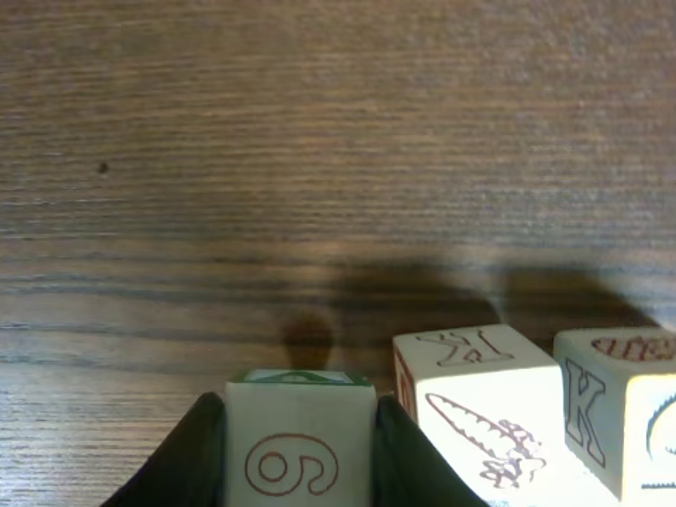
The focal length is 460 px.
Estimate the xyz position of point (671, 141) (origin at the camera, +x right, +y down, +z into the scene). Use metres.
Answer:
(0.085, -0.029, 0.123)

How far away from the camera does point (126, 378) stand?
0.125 m

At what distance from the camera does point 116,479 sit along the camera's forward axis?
12.8cm

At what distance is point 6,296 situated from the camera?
12.0 centimetres

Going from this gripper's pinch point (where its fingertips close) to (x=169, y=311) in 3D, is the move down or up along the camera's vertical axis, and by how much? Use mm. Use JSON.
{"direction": "up", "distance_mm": 18}

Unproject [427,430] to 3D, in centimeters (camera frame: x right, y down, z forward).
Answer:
(1.9, 3.7, 9.8)

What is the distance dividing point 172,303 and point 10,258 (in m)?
0.047

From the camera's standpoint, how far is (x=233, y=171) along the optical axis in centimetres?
11.9

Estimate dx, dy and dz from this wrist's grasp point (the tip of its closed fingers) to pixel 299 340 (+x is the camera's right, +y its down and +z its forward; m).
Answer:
(-0.002, -0.011, 0.031)

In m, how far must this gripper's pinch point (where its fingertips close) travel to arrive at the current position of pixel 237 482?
0.017

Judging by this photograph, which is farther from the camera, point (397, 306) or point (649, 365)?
point (397, 306)

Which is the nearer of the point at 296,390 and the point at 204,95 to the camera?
the point at 296,390

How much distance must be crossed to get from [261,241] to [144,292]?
36mm

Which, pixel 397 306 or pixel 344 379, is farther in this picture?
pixel 397 306

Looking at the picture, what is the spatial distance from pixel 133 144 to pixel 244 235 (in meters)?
0.038

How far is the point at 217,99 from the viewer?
0.383 ft

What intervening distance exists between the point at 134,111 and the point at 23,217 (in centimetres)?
4.3

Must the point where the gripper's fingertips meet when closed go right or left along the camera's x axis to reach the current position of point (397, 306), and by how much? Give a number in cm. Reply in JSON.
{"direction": "right", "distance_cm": 2.5}

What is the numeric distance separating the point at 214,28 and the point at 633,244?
0.403ft

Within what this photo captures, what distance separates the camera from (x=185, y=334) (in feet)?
0.407

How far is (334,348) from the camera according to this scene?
0.414ft

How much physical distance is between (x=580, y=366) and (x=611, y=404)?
1.3cm

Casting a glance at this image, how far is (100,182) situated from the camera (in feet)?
0.385

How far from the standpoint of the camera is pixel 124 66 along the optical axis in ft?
0.375

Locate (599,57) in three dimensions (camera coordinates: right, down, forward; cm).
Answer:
(6.5, -4.9, 12.0)
